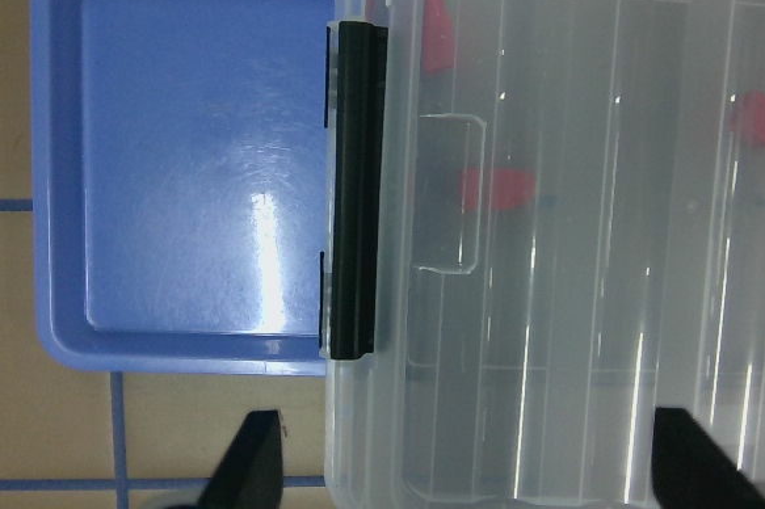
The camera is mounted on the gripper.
In the wrist view, how should the gripper be shifted to sit in line with the black latch near (362, 42)? About 1.7 in to the left and 4.7 in up.
how far to the blue tray near (179, 138) from gripper tips in each direction Looks like 8.1 in to the left, 2.7 in up and 13.1 in forward.
What's the approach distance from the fingertips to the black latch near (362, 42)? Looks like 6.5 in.
